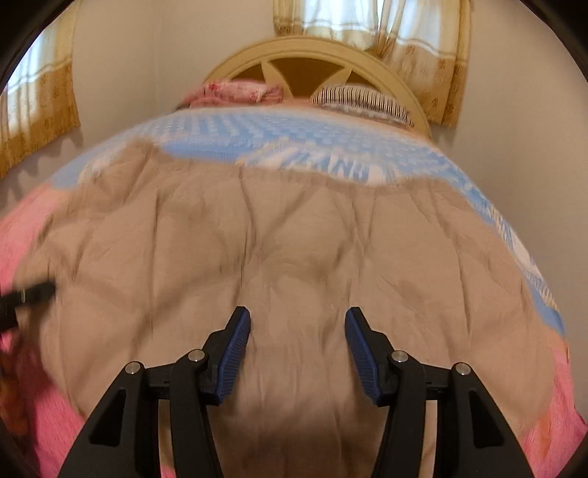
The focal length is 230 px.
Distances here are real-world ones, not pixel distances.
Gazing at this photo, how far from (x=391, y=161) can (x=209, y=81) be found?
1739 millimetres

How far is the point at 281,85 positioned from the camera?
4.366 ft

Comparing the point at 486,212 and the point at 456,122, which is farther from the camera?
the point at 456,122

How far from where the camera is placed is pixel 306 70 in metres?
1.220

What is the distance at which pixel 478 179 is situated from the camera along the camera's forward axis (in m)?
1.387

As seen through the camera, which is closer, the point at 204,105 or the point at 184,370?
the point at 184,370

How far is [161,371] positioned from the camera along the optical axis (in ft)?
0.210

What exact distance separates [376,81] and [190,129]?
133.4 cm

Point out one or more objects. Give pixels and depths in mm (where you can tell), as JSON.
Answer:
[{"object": "jacket", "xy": [294, 239]}, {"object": "folded pink blanket", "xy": [235, 92], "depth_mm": 984}, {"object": "cream round headboard", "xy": [312, 55]}, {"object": "striped pillow", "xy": [364, 97], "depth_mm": 1089}]

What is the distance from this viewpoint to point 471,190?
1.666ft

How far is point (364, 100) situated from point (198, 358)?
1.481m

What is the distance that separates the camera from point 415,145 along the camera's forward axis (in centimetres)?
76.4

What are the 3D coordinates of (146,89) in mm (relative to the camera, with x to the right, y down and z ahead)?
(-1386, -1514, 1295)

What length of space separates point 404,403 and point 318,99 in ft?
4.836

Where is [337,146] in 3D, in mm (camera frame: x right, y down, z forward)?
(113, -299, 567)

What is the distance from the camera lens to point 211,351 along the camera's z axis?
0.076 metres

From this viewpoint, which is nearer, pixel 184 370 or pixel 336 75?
pixel 184 370

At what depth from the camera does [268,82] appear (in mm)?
1327
